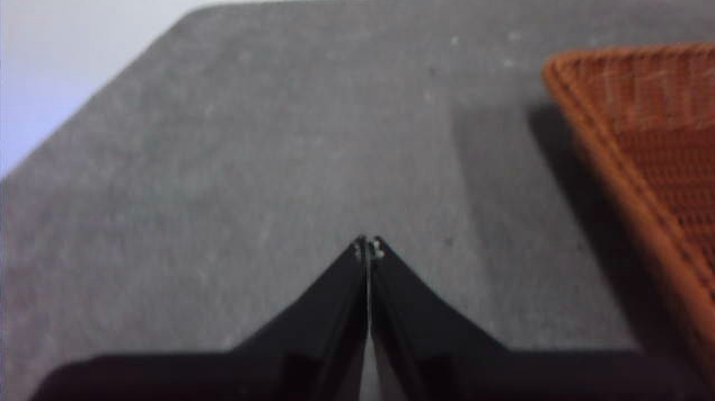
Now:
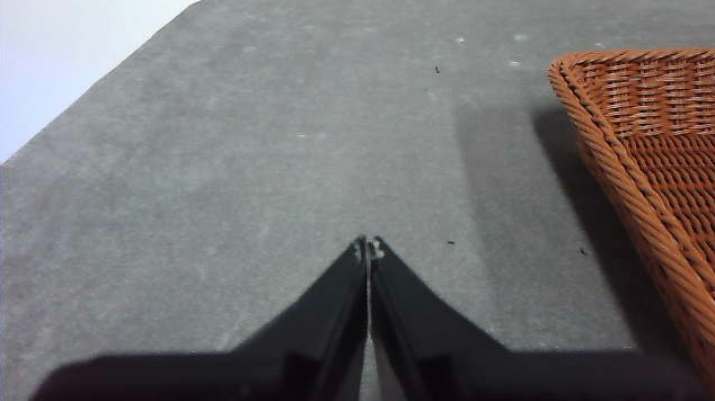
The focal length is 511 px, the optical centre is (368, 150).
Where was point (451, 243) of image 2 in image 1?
[449, 243]
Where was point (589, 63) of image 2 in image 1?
[581, 62]
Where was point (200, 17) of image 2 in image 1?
[195, 25]
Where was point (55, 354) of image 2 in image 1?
[59, 360]
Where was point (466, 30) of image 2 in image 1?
[460, 31]
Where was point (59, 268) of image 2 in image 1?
[62, 278]
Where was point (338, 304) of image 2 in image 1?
on the gripper
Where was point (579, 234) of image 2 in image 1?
[575, 231]
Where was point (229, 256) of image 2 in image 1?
[230, 261]
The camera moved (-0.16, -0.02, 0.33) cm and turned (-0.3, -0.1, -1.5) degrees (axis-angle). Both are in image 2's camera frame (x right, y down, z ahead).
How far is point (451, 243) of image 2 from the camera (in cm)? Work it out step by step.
Match in image 1: (449, 243)
Lens distortion: small
With the camera's turn undone = (449, 243) rotated by (0.3, 0.1, 1.5) degrees = (447, 242)
Parallax in x = 447 - 451 = -4 px, too small to triangulate
Depth by eye ≈ 30.0 cm
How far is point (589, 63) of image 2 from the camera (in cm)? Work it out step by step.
Match in image 1: (581, 62)
Lens distortion: small
With the camera's turn undone = (581, 62) rotated by (0.3, 0.1, 1.5) degrees = (585, 65)
Parallax in x = 585 - 589 = -4 px, too small to triangulate
Depth by eye ≈ 35.9 cm
